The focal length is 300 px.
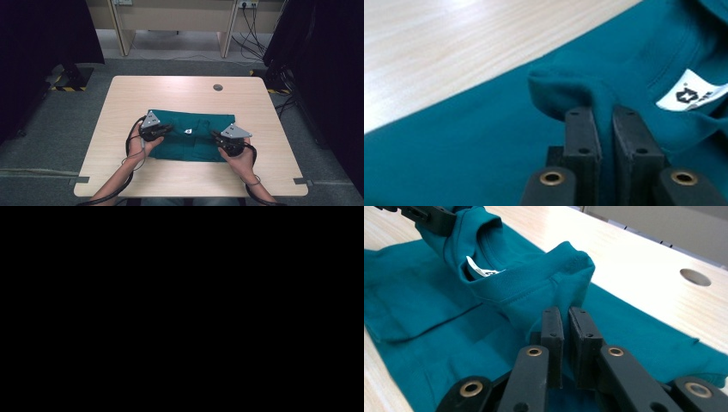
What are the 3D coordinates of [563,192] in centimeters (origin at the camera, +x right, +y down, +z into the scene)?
(0.4, 1.9, 6.4)

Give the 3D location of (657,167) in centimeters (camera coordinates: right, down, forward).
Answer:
(2.8, 1.6, 7.3)

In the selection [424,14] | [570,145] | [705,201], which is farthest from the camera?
[424,14]

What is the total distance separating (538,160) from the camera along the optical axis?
0.180 meters

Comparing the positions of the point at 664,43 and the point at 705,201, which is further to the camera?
the point at 664,43

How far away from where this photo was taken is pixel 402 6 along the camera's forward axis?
1.126 feet

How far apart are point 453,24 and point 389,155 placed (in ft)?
0.545

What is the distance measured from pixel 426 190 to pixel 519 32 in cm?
17.7

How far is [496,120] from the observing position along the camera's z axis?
8.10 inches

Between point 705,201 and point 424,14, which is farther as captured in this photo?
point 424,14

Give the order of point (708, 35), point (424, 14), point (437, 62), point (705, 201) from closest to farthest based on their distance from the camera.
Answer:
1. point (705, 201)
2. point (708, 35)
3. point (437, 62)
4. point (424, 14)

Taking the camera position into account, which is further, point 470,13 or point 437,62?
point 470,13

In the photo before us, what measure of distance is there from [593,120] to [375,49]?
252mm

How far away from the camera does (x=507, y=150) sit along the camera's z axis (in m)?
0.186

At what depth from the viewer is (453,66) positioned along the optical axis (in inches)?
10.21

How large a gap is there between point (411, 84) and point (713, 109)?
0.212 metres

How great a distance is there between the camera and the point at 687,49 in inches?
6.29

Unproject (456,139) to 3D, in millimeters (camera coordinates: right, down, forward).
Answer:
(-55, 23, 194)

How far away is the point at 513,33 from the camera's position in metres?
0.295

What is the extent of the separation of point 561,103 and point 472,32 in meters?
0.202

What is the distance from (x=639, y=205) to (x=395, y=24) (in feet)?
1.024

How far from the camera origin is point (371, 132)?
0.662 ft

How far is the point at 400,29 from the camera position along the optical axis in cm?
30.6
